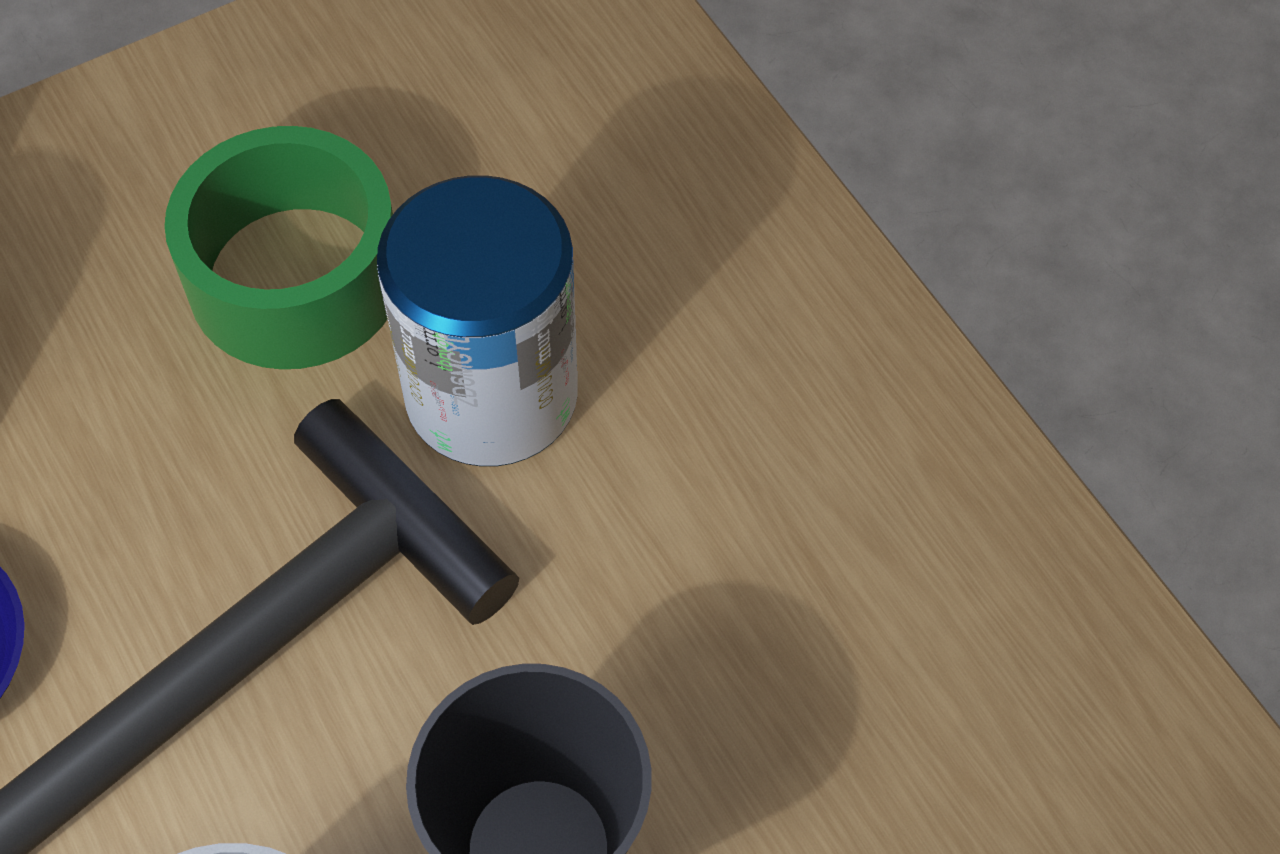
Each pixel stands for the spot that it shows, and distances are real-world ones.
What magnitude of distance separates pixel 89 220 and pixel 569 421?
24.4cm

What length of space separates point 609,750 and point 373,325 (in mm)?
238

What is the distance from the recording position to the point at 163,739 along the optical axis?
2.207ft

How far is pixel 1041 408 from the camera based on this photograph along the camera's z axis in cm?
163.8

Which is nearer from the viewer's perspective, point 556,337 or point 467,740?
point 467,740

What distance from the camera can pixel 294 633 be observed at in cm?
69.4

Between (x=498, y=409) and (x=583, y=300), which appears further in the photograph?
(x=583, y=300)

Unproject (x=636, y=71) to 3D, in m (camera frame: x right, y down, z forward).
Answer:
(-0.002, -0.171, 0.853)

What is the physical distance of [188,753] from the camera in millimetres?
684

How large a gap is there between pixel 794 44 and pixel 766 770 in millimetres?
1285

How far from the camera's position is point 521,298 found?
2.156ft

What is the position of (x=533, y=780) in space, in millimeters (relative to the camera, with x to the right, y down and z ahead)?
(-40, 134, 675)

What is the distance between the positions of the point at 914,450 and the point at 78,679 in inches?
13.90

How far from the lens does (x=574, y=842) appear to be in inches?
26.18

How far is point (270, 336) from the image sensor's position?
0.75 metres

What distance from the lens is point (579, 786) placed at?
2.197ft

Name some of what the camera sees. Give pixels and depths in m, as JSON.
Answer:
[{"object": "hammer", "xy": [267, 620], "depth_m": 0.686}]

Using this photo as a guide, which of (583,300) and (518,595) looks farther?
(583,300)
